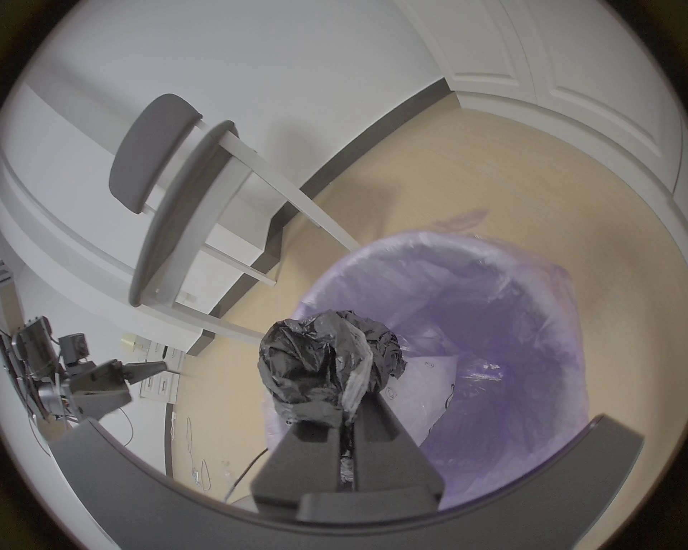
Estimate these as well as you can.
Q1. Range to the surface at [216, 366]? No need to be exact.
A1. 0.86 metres.

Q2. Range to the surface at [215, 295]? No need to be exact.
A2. 0.94 metres.

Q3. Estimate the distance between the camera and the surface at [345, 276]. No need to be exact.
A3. 0.17 metres.

